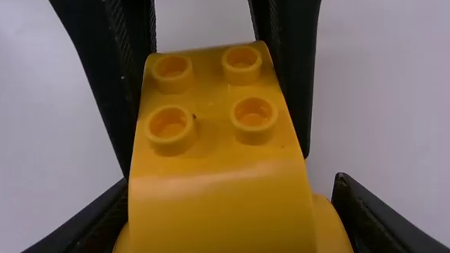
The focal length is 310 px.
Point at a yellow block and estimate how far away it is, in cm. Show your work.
Pixel: (220, 193)
Edges: (133, 152), (300, 152)
Span in the image = 300 - 133 = 167 px
Physical span ≈ 3.5 cm
Distance = focal length · physical span / span in the image = 310 · 3.5 / 167 = 6.5 cm
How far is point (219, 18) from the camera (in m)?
0.195
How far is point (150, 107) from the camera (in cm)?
7.3
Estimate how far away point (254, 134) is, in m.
0.063
